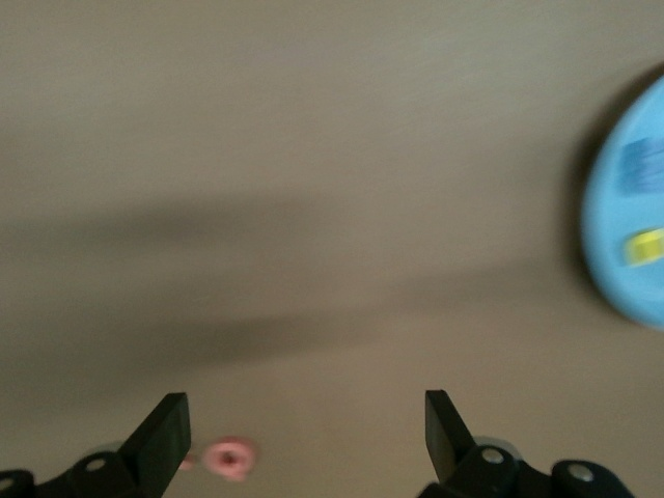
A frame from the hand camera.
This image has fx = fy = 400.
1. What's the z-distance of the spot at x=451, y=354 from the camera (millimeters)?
312
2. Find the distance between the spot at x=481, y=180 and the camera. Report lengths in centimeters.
27.9
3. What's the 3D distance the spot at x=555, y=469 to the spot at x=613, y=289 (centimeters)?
22.8
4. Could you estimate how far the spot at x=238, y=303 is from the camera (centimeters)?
29.7
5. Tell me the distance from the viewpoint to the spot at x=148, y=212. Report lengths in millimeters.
278
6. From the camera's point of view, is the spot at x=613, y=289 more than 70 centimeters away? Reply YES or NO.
NO.
